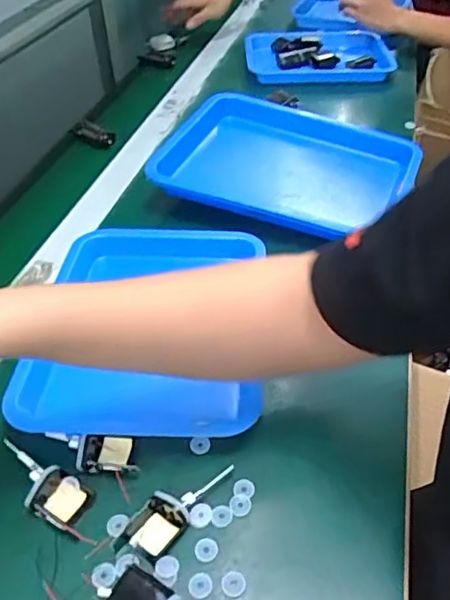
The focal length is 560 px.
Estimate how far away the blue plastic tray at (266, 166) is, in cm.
78.8
